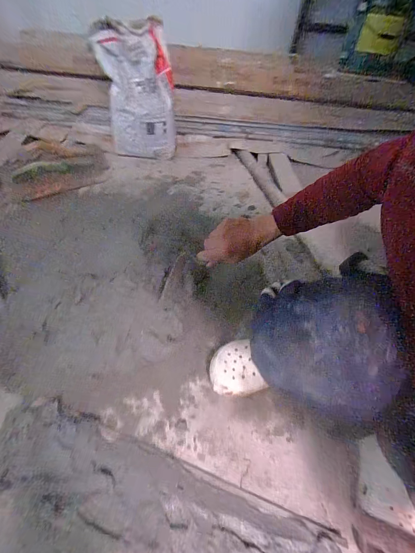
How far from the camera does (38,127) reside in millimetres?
1035

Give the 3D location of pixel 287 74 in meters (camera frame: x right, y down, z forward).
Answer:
(0.394, -0.997, 1.256)

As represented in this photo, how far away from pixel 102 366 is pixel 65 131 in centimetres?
103.6

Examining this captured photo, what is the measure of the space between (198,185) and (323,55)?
0.92m

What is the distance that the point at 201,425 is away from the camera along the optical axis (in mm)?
505

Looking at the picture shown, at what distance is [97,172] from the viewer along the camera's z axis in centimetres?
91.2

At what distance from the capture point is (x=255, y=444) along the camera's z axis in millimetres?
494

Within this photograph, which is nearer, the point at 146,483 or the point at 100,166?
the point at 146,483

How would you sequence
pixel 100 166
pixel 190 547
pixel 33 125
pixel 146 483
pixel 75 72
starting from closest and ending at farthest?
1. pixel 190 547
2. pixel 146 483
3. pixel 100 166
4. pixel 33 125
5. pixel 75 72

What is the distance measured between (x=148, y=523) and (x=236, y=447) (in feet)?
0.60

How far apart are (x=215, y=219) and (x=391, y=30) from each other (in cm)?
103.4

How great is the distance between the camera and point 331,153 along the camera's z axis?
1220 mm

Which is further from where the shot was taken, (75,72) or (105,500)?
(75,72)

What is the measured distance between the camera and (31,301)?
23.37 inches

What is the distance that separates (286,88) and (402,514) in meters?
1.62

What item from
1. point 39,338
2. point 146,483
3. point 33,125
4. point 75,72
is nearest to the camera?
point 146,483

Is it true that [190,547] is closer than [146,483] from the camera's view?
Yes

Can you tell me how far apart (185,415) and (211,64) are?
138.6cm

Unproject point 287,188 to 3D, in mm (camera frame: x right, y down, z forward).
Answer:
(387, -426, 1234)

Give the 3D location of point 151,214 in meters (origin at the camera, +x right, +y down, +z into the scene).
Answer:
(-0.180, -0.199, 0.816)

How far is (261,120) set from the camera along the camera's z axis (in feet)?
4.03

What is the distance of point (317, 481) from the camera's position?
0.47m

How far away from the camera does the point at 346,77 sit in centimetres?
124.9
